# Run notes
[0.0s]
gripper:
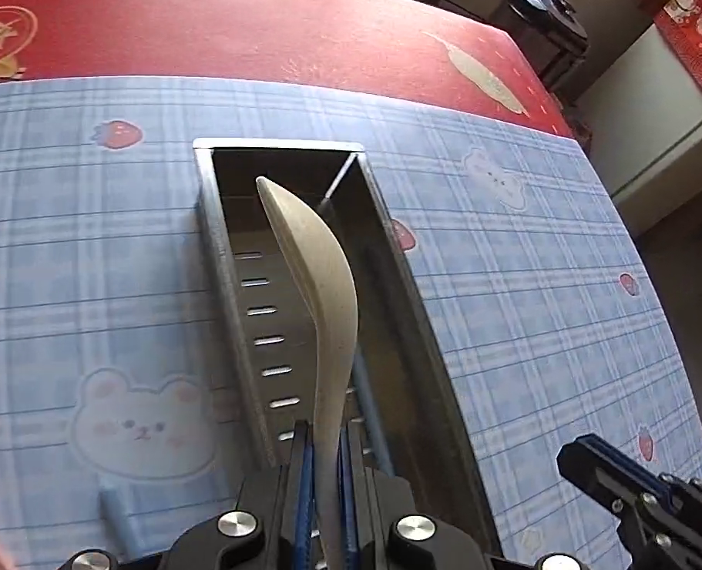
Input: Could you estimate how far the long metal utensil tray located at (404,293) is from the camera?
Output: 23.1 cm
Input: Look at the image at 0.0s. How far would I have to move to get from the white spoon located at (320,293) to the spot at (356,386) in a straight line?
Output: 13.3 cm
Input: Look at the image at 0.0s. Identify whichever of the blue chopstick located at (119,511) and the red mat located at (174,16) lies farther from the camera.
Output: the red mat
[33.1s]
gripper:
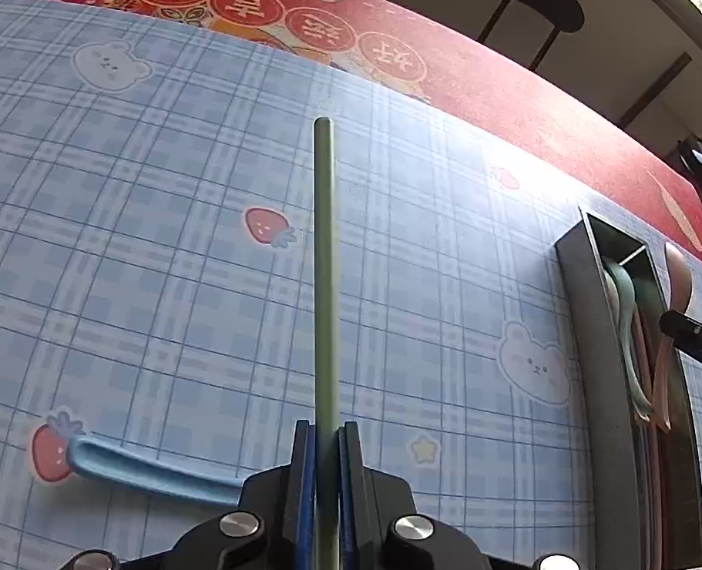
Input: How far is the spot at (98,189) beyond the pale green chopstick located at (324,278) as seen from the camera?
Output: 9.1 cm
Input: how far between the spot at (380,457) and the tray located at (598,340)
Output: 18.1 cm
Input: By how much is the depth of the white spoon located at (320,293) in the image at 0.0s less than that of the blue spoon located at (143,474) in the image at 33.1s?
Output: 5.0 cm
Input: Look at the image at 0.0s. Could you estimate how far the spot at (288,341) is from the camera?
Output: 23.3 cm
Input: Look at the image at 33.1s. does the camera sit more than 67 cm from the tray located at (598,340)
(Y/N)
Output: N
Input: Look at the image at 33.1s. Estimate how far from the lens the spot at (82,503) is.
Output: 15.4 cm
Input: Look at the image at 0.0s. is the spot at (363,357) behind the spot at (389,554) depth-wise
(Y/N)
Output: Y
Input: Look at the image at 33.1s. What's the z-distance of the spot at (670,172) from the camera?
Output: 63.4 cm
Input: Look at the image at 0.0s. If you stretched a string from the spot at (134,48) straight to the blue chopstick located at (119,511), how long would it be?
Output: 29.7 cm
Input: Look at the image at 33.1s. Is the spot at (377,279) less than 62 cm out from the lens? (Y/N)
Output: Y
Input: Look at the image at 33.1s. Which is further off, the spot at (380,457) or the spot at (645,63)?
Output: the spot at (645,63)
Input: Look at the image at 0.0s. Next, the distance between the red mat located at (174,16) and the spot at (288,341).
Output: 28.1 cm
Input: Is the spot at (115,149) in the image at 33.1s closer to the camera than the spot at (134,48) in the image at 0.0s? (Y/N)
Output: Y
